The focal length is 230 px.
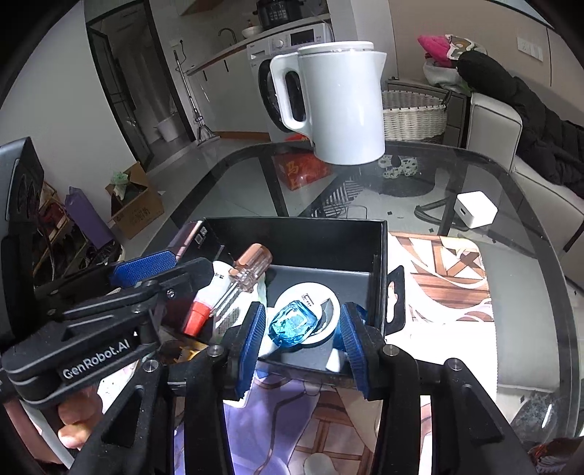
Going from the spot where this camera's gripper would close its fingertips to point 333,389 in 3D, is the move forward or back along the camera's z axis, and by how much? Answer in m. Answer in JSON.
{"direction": "forward", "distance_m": 0.028}

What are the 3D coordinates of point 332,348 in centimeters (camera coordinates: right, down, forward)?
(2.5, 7.9, 17.3)

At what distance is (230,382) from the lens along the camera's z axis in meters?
0.066

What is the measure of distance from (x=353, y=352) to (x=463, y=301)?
16.4 cm

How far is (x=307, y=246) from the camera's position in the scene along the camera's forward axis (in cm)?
21.0

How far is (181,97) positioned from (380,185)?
8.066 feet

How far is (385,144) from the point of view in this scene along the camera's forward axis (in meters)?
0.406

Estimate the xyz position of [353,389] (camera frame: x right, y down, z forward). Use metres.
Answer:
(0.041, 0.110, 0.154)

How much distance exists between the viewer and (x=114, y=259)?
59.2 centimetres

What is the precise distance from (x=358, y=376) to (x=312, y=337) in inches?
3.78

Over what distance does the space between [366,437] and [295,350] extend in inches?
3.85

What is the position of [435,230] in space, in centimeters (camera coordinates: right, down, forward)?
(16.7, -2.8, 24.3)

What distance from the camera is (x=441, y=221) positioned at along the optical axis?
0.251m

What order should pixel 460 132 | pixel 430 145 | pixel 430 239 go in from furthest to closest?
pixel 460 132 → pixel 430 145 → pixel 430 239

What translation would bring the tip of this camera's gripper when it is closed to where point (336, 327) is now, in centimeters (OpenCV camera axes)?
(2.8, 2.5, 4.9)

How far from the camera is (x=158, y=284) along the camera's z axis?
100mm

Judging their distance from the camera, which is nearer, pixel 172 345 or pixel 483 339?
pixel 483 339

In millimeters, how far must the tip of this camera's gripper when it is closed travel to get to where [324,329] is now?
54

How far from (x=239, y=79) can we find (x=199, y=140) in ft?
3.305

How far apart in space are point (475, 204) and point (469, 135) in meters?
0.521

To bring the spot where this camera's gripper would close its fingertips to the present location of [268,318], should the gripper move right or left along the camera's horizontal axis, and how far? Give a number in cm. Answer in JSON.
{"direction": "left", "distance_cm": 3.2}

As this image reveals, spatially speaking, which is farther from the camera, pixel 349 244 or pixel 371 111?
pixel 371 111

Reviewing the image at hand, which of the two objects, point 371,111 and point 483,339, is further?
point 371,111

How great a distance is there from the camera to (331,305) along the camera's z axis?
0.187 meters

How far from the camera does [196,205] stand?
404 mm

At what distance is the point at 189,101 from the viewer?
174.3 centimetres

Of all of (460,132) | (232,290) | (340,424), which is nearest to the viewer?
(340,424)
